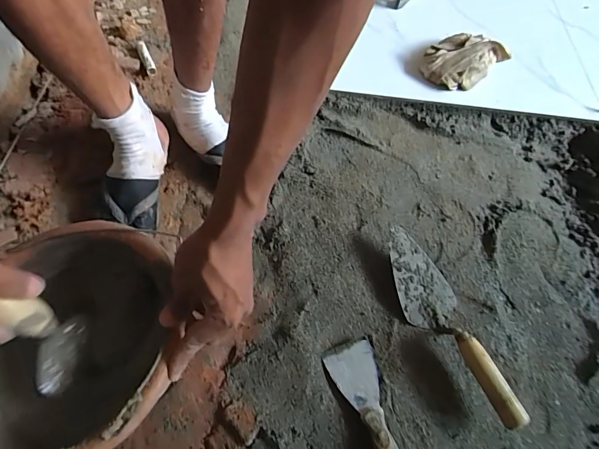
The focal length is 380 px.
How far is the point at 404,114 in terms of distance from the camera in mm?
791

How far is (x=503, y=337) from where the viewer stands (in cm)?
58.1

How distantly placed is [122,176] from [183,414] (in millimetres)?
363

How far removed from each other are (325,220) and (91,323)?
38.6 cm

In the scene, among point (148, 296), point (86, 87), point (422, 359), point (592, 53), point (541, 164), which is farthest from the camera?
point (592, 53)

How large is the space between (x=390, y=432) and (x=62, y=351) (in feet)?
1.322

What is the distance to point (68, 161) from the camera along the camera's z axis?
688 millimetres

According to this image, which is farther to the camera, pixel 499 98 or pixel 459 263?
pixel 499 98

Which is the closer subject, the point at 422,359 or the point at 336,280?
the point at 422,359

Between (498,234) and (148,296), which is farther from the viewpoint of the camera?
(498,234)

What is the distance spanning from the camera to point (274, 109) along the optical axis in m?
0.276

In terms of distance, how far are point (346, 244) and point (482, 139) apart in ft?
1.254

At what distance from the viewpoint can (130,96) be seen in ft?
1.896

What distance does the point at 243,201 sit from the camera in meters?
0.311

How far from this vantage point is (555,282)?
63.1 cm

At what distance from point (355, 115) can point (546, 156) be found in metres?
0.395

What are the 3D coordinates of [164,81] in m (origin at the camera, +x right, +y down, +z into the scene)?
(-0.286, -0.304, 0.813)

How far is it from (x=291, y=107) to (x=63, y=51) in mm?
349

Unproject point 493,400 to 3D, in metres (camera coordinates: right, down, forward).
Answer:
(0.252, 0.228, 0.496)

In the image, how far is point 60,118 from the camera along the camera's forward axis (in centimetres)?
74.0

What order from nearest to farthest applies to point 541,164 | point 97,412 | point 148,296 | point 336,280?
point 97,412
point 148,296
point 336,280
point 541,164

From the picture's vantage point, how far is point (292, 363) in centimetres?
55.1

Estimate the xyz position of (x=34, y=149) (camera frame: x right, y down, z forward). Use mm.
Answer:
(-471, -132, 678)
